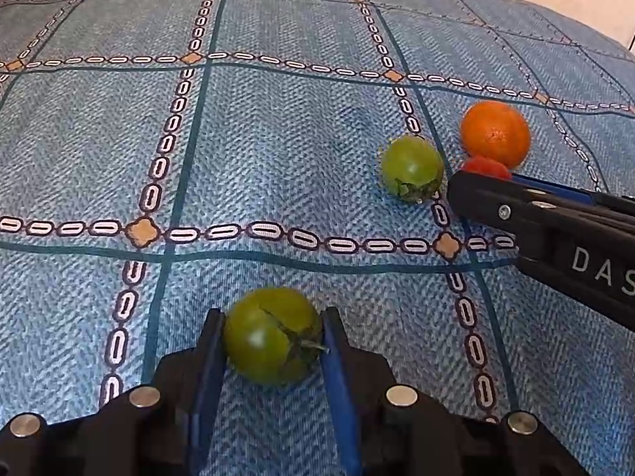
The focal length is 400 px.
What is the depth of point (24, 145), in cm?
17.7
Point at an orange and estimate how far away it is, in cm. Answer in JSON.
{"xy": [493, 128], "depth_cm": 17.8}
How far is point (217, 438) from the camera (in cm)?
10.6
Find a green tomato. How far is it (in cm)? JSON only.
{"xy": [271, 333], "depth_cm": 10.5}
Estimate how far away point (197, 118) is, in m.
0.20
